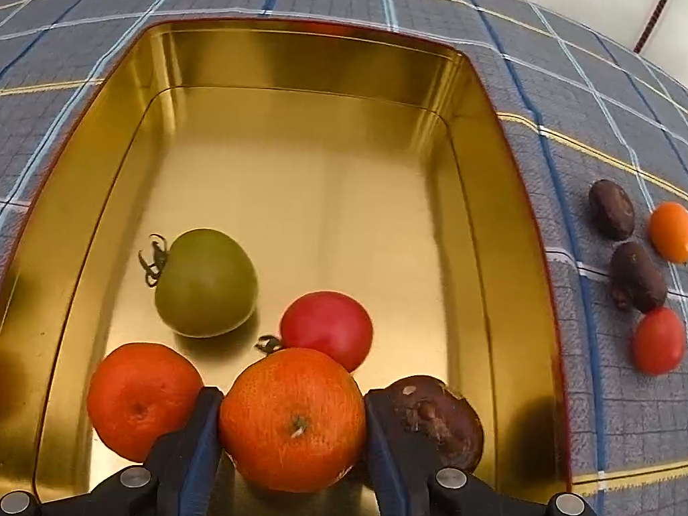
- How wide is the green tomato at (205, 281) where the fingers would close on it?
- 3.5 cm
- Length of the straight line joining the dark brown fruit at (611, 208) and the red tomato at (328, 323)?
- 18.2 cm
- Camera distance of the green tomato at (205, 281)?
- 13.2 cm
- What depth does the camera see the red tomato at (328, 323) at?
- 13.1 cm
